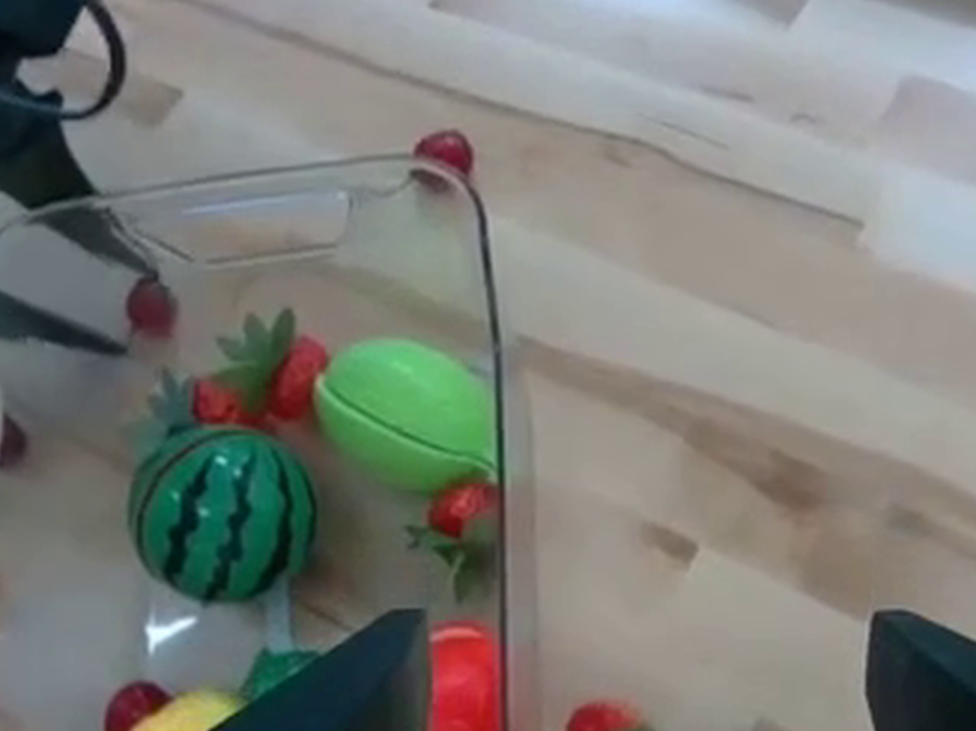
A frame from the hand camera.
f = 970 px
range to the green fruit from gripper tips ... 23.7 cm
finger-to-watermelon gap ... 24.4 cm
